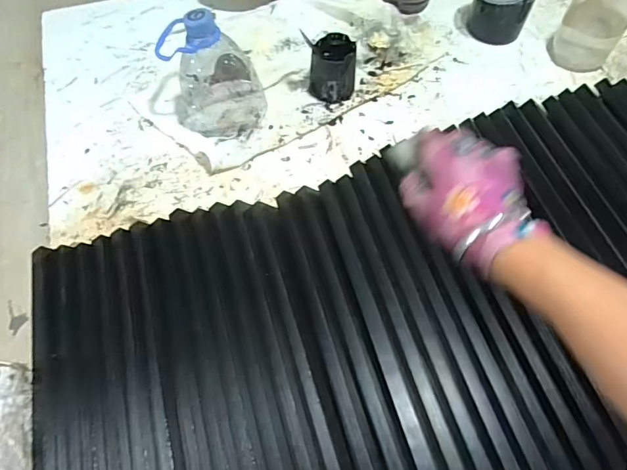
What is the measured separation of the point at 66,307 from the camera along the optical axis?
40.6cm

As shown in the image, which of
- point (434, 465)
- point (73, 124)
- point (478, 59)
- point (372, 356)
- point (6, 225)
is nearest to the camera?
point (434, 465)

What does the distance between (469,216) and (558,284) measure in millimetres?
86

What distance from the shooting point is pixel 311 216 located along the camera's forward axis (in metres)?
0.456

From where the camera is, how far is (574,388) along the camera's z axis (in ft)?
1.203

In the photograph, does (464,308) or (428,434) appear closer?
(428,434)

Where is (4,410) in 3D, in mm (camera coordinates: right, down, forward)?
(-229, 130, 335)

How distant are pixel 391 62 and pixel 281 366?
44.6 cm

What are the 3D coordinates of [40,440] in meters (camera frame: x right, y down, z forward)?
(-0.212, 0.160, 0.351)

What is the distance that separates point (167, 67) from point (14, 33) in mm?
252

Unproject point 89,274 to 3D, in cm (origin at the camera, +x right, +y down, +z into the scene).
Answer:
(-20.9, 3.6, 42.1)

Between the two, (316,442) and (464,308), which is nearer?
(316,442)

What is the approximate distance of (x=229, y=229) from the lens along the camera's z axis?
0.449 m

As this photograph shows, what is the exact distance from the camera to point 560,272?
12.31 inches

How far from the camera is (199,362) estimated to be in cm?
38.3

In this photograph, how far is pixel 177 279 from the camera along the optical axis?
0.422 meters

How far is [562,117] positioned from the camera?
1.740ft

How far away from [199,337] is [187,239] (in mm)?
100

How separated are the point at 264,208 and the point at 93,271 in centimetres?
17.2

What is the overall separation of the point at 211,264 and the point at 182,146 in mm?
195

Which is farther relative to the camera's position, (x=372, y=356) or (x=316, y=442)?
(x=372, y=356)

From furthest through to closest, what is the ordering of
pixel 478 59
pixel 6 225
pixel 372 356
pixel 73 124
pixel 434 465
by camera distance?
1. pixel 478 59
2. pixel 73 124
3. pixel 6 225
4. pixel 372 356
5. pixel 434 465

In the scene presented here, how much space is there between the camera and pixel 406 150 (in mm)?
462
